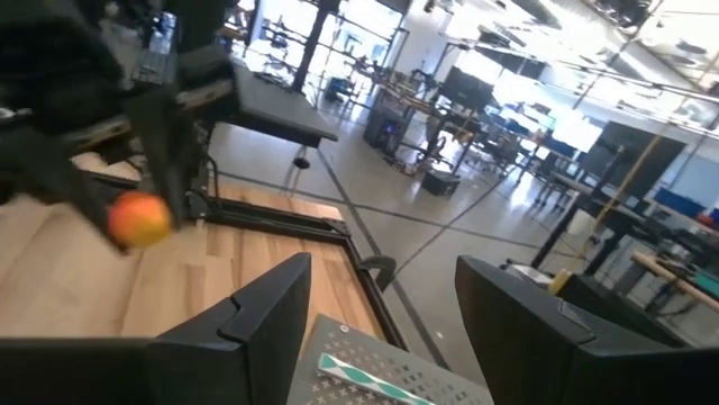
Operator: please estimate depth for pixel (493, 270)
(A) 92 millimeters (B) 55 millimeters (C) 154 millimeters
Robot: (A)
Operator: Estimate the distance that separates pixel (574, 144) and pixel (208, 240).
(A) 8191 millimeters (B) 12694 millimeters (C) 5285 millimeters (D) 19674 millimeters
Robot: (C)
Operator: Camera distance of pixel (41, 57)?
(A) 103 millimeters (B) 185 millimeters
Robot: (B)
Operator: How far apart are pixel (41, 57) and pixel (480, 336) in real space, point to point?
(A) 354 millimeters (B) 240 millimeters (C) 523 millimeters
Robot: (B)
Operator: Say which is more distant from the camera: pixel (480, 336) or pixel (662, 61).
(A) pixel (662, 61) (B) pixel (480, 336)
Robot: (A)
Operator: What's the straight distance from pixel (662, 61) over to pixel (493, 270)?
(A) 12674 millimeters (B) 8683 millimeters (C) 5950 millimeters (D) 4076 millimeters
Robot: (C)
